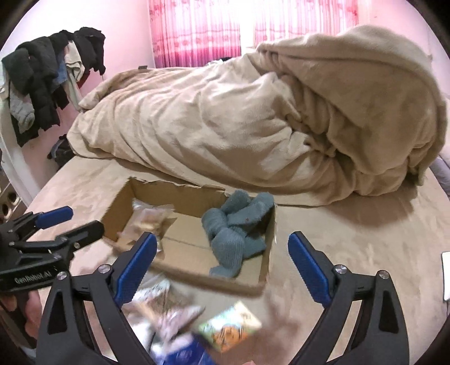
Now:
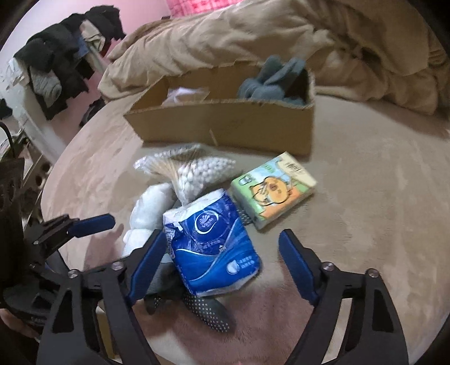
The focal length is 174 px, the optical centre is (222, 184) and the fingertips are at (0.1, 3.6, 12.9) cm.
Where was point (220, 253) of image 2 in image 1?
out of view
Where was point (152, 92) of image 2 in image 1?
[118, 201]
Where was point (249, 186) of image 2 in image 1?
[211, 334]
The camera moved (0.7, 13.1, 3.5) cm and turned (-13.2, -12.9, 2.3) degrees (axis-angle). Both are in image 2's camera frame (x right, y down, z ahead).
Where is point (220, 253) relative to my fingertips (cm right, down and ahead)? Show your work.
In image 1: out of view, so can't triangulate
Depth ~ 11.6 cm
Right of the camera ~ -0.2 cm
Down from the camera ~ 4.9 cm
From the fingertips = (right, down, depth) - fingertips = (-0.2, 4.9, 11.6) - (0.1, 3.6, 12.9) = (-0.3, 1.3, -1.3) cm
Between the fingers? yes
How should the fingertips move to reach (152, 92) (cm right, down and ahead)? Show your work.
In image 1: (118, 201)
Lens distortion: too large to triangulate
Depth ~ 25.4 cm
Right of the camera ~ -12.1 cm
Down from the camera ~ -16.0 cm
From the fingertips = (right, down, depth) - fingertips = (-12.1, -16.0, 25.4) - (0.1, 3.6, 12.9) = (-12.2, -19.6, 12.5) cm
Between the fingers? no
